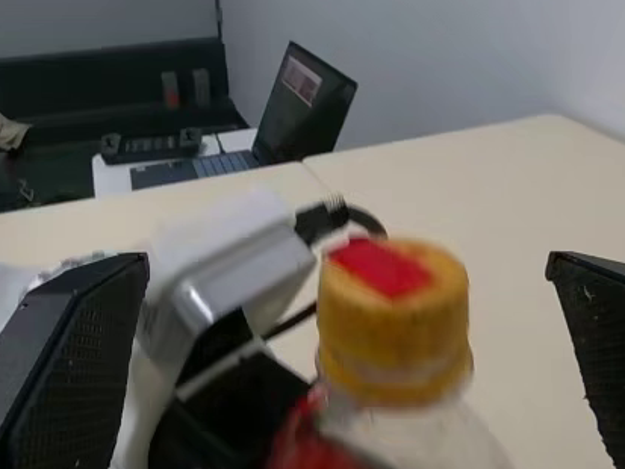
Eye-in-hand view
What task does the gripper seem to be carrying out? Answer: It seems to be reaching toward a capped bottle, perhaps to grasp it.
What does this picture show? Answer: Two dark gripper fingers frame a clear bottle with an orange-yellow cap marked with red, beside a white and grey device with black cables on a pale table, with an open laptop in the background.
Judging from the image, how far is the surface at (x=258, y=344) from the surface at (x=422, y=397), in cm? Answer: About 8.4 centimetres.
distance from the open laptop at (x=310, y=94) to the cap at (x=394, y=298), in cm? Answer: About 84.6 centimetres.
